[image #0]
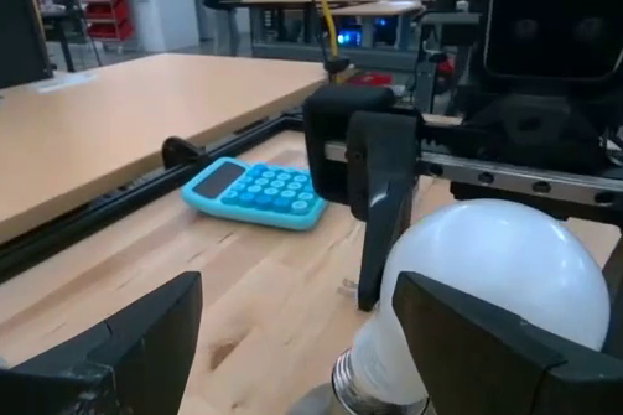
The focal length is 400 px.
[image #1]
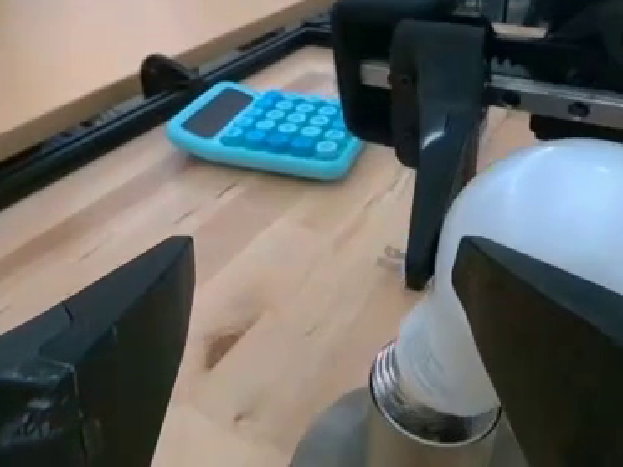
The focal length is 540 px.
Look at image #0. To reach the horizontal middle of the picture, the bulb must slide left.
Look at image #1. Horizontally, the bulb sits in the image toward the right.
